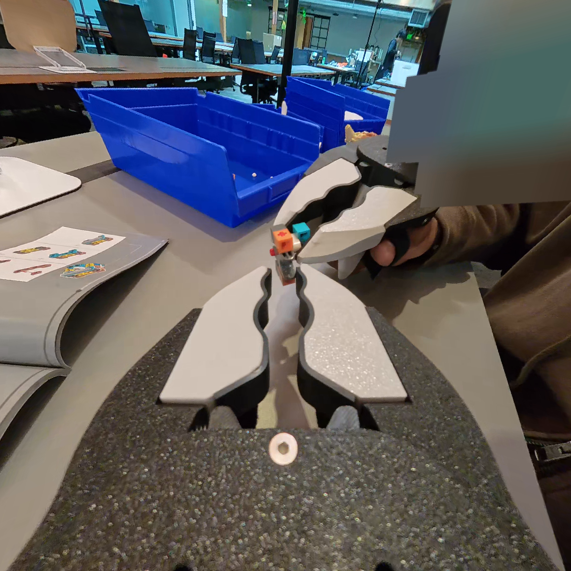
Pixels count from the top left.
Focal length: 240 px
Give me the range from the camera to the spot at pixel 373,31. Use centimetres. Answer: I'd estimate 488.3 centimetres.
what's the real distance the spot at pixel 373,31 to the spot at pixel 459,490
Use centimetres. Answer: 733.6 centimetres
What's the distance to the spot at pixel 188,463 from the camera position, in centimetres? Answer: Roughly 4.7 centimetres.
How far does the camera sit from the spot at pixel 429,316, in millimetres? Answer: That's 259 millimetres.
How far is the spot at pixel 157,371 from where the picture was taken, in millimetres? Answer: Roughly 70 millimetres from the viewpoint.
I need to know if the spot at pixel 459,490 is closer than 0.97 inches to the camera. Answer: No.
